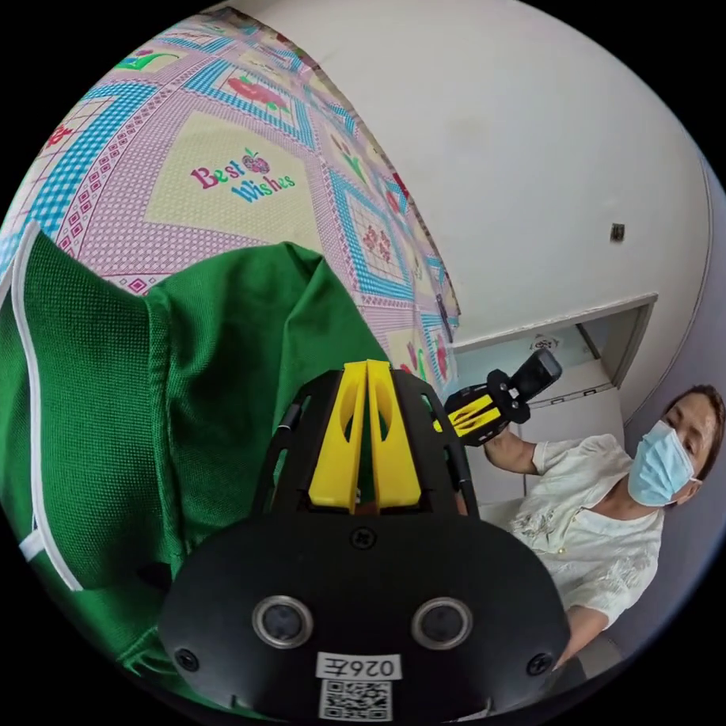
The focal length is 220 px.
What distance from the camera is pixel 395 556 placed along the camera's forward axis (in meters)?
0.041

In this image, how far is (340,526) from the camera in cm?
4.8

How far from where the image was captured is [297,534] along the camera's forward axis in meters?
0.045

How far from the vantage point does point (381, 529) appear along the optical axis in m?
0.047

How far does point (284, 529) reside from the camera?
0.046 metres

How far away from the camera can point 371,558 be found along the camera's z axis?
41 mm
